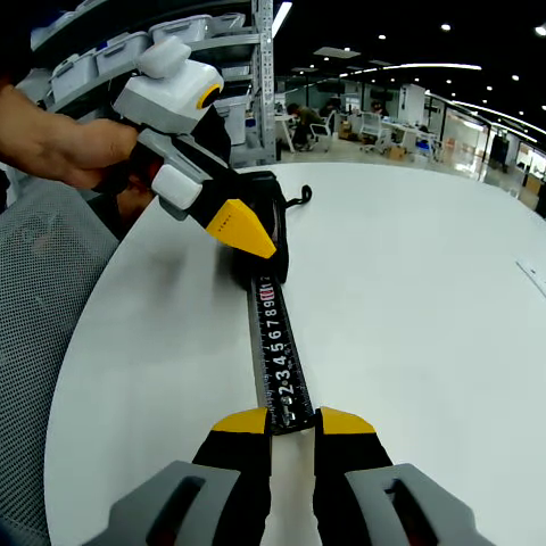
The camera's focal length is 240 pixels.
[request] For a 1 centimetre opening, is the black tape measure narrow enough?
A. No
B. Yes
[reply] A
